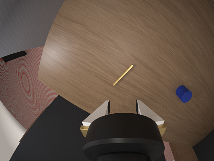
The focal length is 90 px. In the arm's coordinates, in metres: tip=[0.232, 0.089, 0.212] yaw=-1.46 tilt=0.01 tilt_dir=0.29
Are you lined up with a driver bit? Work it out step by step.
Driver bit: at (123, 74)
Where the gripper would land: (122, 77)
Gap right in the picture ≈ 0.002 m
Gap up in the picture ≈ 0.006 m
Picture right, in the arm's axes = (cos(yaw), sin(yaw)) = (cos(-1.46), sin(-1.46)) = (0.111, -0.994)
Picture up, in the arm's axes = (-sin(yaw), cos(yaw)) = (0.994, 0.111)
Move = gap right × picture right + gap up × picture up = 0.002 × (0.111, -0.994) + 0.006 × (0.994, 0.111) = (0.006, -0.001) m
New position = tip + move = (0.232, 0.089) + (0.006, -0.001) = (0.238, 0.088) m
Length of the move = √(0.006² + (-0.001)²) = 0.006 m
Lined up (within 0.02 m)? 0.006 < 0.02, so yes
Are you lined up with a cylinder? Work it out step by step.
Cylinder: at (183, 94)
Where the gripper would land: (122, 77)
Gap right in the picture ≈ 0.178 m
Gap up in the picture ≈ -0.042 m
Picture right, in the arm's axes = (cos(yaw), sin(yaw)) = (cos(-1.46), sin(-1.46)) = (0.111, -0.994)
Picture up, in the arm's axes = (-sin(yaw), cos(yaw)) = (0.994, 0.111)
Move = gap right × picture right + gap up × picture up = 0.178 × (0.111, -0.994) + (-0.042) × (0.994, 0.111) = (-0.022, -0.182) m
New position = tip + move = (0.232, 0.089) + (-0.022, -0.182) = (0.210, -0.093) m
Length of the move = √((-0.022)² + (-0.182)²) = 0.183 m
Lined up (within 0.02 m)? 0.183 ≥ 0.02, so no
